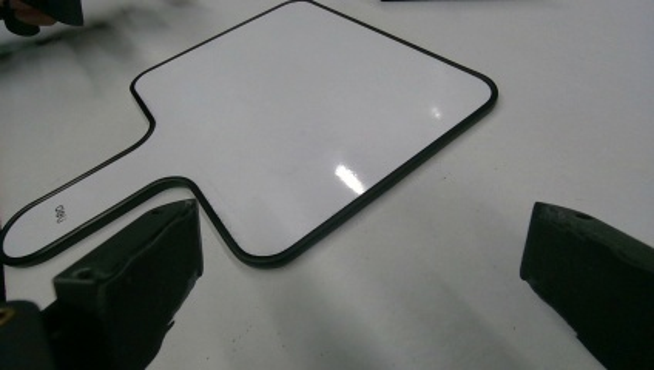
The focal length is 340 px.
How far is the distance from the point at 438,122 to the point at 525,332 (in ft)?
0.334

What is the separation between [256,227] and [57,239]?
0.101 meters

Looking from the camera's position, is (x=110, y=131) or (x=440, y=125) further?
(x=110, y=131)

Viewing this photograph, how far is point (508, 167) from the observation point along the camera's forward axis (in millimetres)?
153

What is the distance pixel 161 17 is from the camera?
322mm

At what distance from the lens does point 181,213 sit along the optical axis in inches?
3.13

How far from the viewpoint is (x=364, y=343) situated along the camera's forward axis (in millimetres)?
118

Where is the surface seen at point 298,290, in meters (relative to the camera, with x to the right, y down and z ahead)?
(-0.011, 0.042, 0.134)

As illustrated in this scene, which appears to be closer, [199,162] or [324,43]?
[199,162]

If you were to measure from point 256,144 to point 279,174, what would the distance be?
1.10 inches

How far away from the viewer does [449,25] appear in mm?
231

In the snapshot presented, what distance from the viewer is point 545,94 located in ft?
0.581

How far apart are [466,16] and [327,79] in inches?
4.51

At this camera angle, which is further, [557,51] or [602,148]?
[557,51]

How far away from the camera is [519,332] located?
0.368 feet

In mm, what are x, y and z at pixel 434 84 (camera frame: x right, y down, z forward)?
(62, -58, 191)

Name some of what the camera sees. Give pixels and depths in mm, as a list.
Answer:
- board (309, 108): 194 mm

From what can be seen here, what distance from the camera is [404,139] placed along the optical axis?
16.8 centimetres
